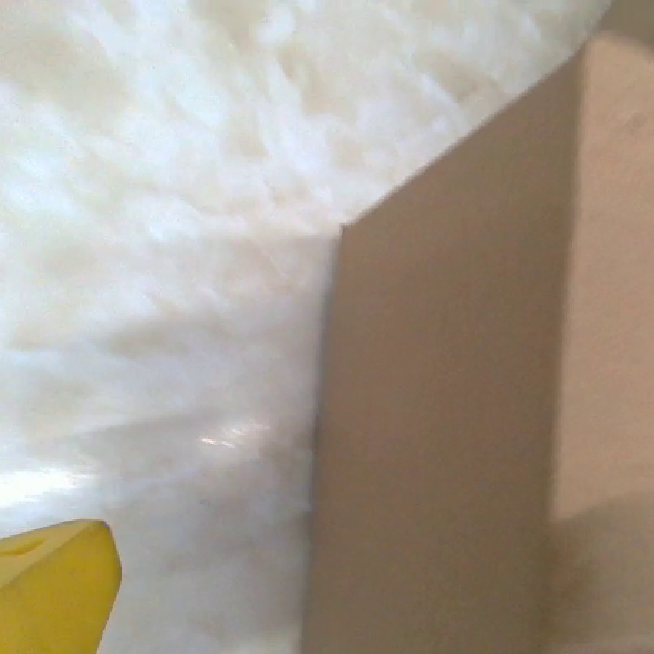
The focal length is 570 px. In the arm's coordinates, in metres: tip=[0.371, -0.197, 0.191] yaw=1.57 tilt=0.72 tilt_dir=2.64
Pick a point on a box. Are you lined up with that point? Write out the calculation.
Box: at (524, 447)
Going straight down, the gripper lands at: (246, 481)
Error right in the image ≈ 0.032 m
Error up in the image ≈ 0.017 m
Image right, in the arm's axes = (cos(yaw), sin(yaw)) = (cos(1.57), sin(1.57)) = (0.001, 1.000)
Image up, in the arm's axes = (-sin(yaw), cos(yaw)) = (-1.000, 0.001)
Move = error right × image right + error up × image up = 0.032 × (0.001, 1.000) + 0.017 × (-1.000, 0.001) = (-0.017, 0.032) m
Target = tip + move = (0.371, -0.197) + (-0.017, 0.032) = (0.354, -0.165) m
Length of the move = √((-0.017)² + 0.032²) = 0.036 m
Lined up (within 0.02 m)? 0.036 ≥ 0.02, so no
